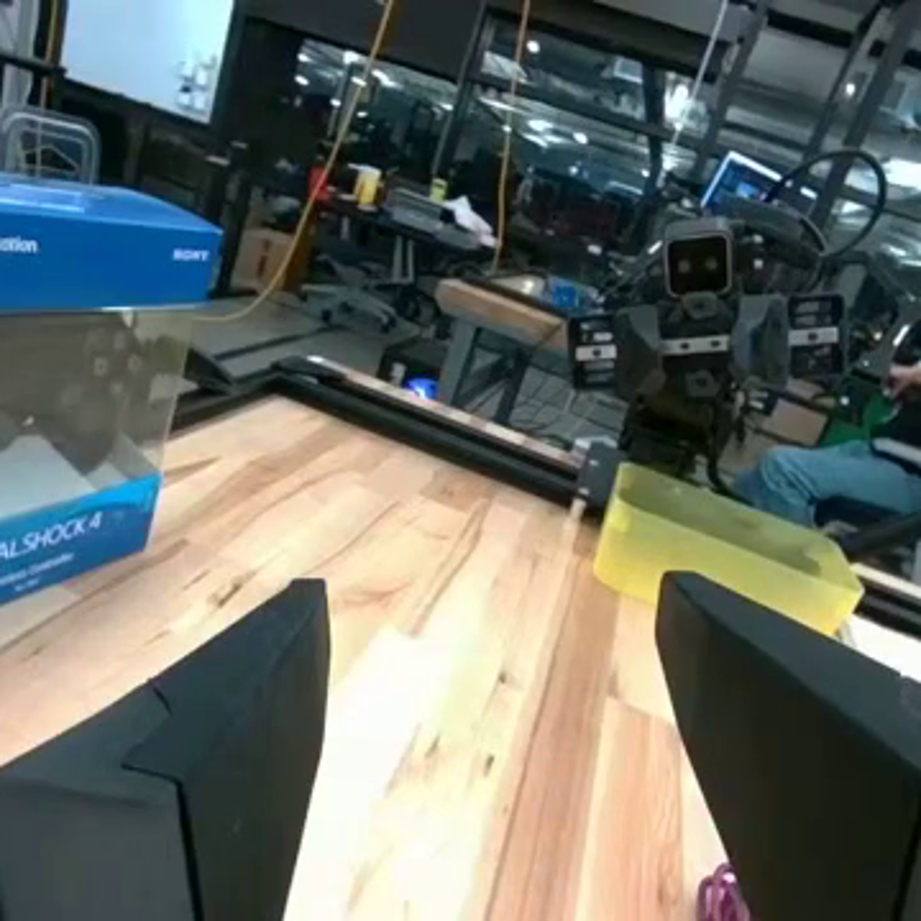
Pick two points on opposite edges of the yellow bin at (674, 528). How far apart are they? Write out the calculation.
Physical size ≈ 17.9 cm
Edges: (605, 521), (855, 604)
Apparent size = √((855 − 605)² + (604 − 521)²) = 263 px
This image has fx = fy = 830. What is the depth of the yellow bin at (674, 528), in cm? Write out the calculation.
Distance = focal length × physical size / apparent size = 830 × 17.9 / 263 = 56.5 cm
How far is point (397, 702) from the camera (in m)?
0.404
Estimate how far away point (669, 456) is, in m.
0.723
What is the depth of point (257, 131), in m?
4.115
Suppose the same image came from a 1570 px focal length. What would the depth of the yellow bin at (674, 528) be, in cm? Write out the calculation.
Distance = focal length × physical size / apparent size = 1570 × 17.9 / 263 = 106.9 cm
